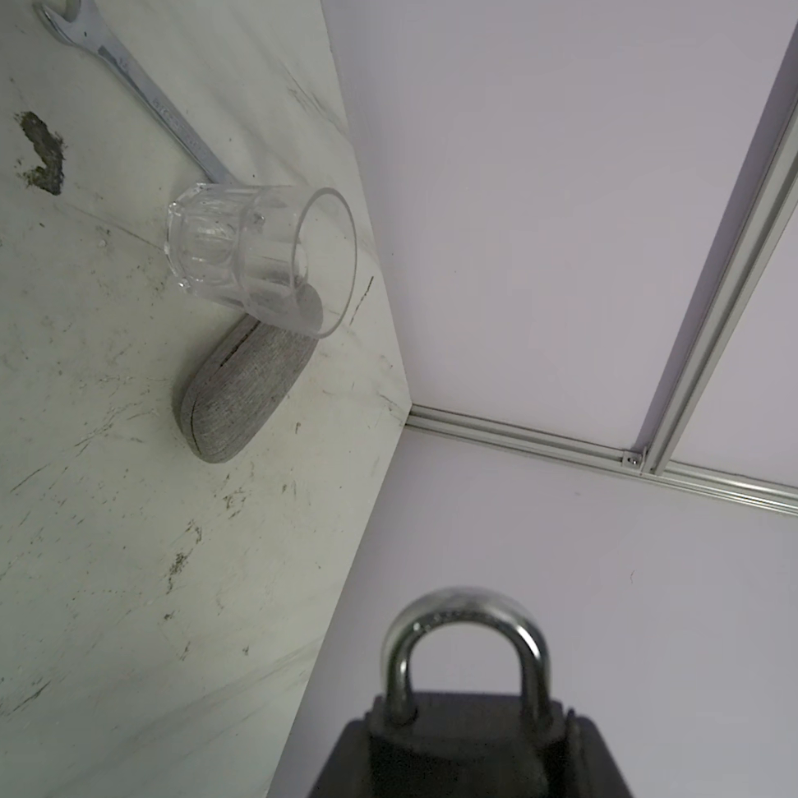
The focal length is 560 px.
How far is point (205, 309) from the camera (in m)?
0.375
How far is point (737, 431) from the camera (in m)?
0.738
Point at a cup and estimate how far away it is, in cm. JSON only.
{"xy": [258, 246], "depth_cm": 30.8}
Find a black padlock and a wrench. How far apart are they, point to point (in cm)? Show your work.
Black padlock: at (466, 753), depth ≈ 8.7 cm
Wrench: at (77, 27), depth ≈ 25.1 cm
Gap across the image ≈ 28.3 cm
Depth gap = 25.1 - 8.7 = 16.4 cm
Total distance = sqrt(gap across the image^2 + depth gap^2) = sqrt(28.3^2 + 16.4^2) = 32.7 cm
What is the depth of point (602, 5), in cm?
40.6
